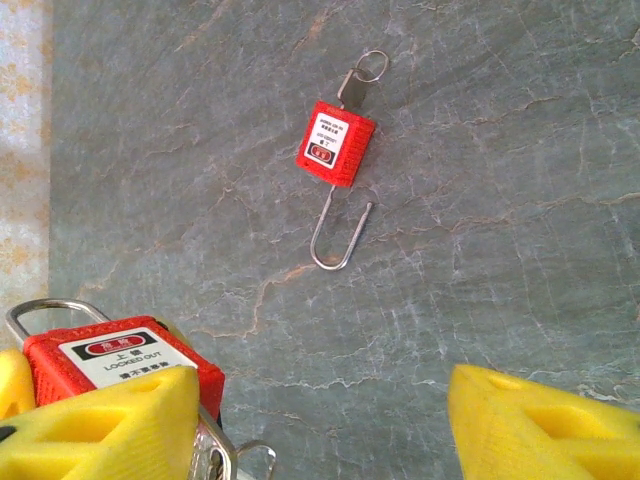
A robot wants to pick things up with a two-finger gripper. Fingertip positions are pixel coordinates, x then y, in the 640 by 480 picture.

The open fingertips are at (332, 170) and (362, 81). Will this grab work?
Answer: No

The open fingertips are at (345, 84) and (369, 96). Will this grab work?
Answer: Yes

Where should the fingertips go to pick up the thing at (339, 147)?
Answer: [[290, 161], [394, 151]]

